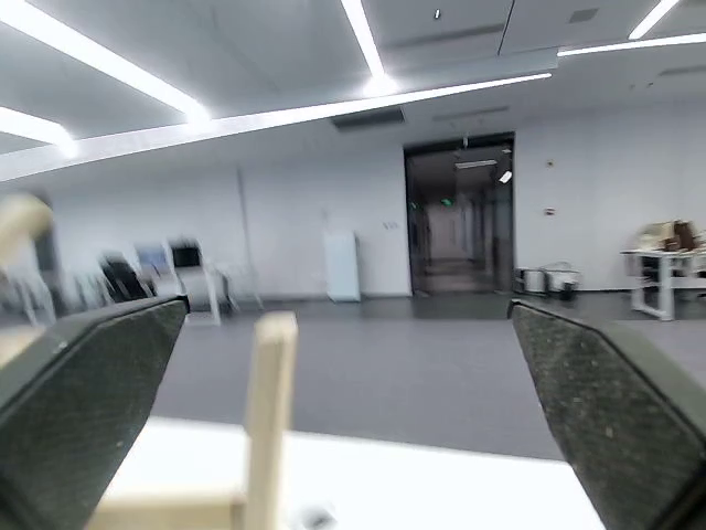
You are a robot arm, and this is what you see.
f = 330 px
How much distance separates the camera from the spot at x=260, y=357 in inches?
9 inches
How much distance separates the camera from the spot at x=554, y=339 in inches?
3 inches
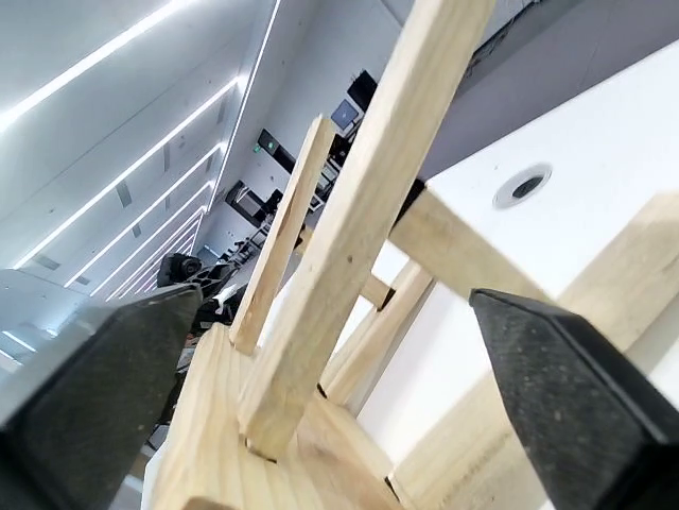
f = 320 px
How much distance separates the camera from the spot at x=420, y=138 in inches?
4 inches
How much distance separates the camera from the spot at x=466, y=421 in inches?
7 inches
